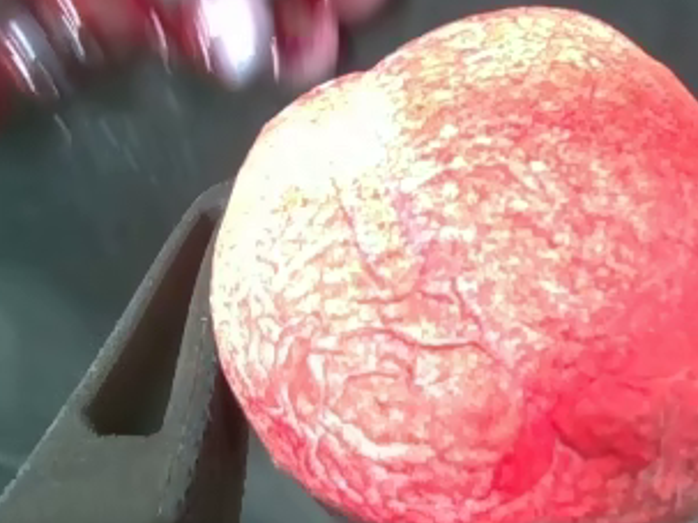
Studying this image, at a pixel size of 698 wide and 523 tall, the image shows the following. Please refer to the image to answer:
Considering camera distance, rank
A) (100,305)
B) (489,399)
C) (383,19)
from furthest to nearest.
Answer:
(100,305) → (383,19) → (489,399)

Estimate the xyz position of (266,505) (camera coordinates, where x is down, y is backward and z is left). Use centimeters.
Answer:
(7.3, -23.0, 2.4)

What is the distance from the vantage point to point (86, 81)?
171 mm

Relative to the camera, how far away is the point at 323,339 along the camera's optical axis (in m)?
0.073

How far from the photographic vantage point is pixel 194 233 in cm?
10.7

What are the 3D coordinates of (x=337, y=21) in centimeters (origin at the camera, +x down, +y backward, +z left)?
(-4.8, -14.8, 0.2)

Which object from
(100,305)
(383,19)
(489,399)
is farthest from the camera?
(100,305)

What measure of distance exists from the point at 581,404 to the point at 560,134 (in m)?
0.026

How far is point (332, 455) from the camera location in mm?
73

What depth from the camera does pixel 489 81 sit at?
3.00 inches

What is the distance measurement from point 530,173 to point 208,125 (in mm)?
115

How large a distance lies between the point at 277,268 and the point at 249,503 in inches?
6.72

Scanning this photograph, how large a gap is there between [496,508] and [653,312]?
2.3 cm

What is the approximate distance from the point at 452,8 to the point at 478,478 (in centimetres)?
11.1

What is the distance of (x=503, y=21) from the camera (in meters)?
0.083

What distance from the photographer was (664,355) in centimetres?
6.6

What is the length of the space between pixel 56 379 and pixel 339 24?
0.130m

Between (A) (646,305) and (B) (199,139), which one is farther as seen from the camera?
(B) (199,139)

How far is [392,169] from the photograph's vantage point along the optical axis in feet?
0.244

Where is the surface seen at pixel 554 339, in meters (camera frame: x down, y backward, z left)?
(0.007, -0.065, -0.018)

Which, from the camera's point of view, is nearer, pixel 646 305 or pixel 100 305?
pixel 646 305

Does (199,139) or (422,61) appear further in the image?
(199,139)

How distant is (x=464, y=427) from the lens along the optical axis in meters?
0.066
